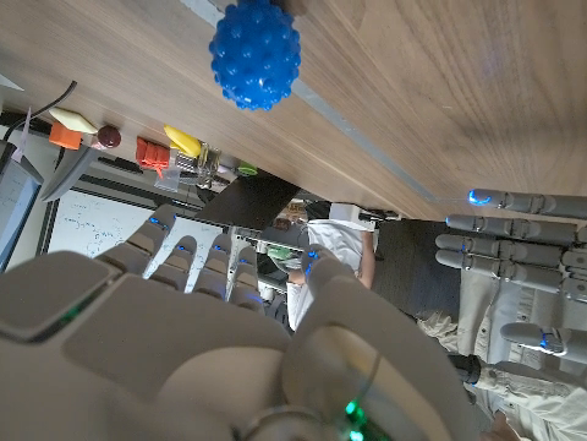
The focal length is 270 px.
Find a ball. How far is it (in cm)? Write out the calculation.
Position in the image: (254, 44)
Opposite edges: (213, 55), (299, 55)
Size in the image = 299 − 213 = 86 px
Physical size ≈ 5.4 cm
Distance from the camera = focal length × physical size / size in the image = 270 × 5.4 / 86 = 17.0 cm
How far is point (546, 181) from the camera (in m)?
0.348
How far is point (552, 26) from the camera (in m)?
0.154
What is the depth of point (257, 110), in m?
0.333
